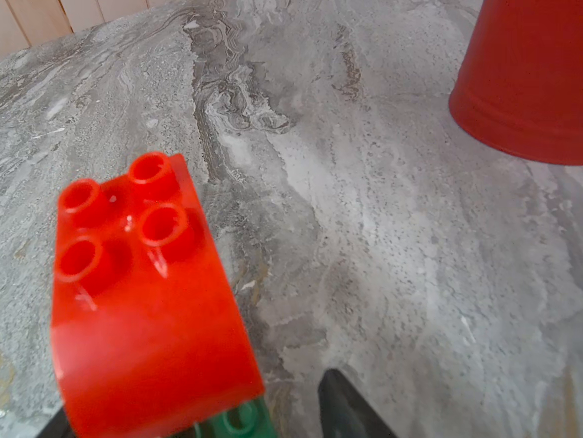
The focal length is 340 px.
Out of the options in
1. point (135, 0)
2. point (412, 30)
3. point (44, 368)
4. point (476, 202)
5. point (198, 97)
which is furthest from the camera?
point (135, 0)

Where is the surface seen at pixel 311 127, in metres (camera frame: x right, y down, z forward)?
(0.011, -0.060, 0.241)

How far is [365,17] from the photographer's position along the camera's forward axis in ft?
1.123

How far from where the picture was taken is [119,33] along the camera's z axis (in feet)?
1.259

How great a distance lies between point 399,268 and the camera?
172mm

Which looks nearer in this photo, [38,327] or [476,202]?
[38,327]

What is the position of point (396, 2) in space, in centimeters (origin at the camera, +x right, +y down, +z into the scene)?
(10.1, -20.3, 35.7)

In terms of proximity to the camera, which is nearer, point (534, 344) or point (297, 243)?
point (534, 344)

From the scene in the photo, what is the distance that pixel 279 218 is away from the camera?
192 millimetres

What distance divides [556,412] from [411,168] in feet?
0.382

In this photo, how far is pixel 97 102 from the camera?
0.281m

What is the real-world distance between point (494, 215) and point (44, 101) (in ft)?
1.228

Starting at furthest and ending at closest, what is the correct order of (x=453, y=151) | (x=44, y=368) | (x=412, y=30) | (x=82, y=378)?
(x=412, y=30) → (x=453, y=151) → (x=44, y=368) → (x=82, y=378)

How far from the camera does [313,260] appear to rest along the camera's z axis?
175 mm

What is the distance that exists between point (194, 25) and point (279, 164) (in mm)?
260

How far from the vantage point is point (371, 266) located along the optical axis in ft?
0.569

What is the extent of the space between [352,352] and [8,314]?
173mm

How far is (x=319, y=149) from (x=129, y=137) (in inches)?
5.84

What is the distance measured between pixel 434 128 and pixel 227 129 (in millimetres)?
136

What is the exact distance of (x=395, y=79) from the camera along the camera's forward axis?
10.70 inches

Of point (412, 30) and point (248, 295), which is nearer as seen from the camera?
point (248, 295)

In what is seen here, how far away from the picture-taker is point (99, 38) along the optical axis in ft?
1.238

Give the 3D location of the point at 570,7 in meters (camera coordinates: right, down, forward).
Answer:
(0.118, -0.087, 0.173)
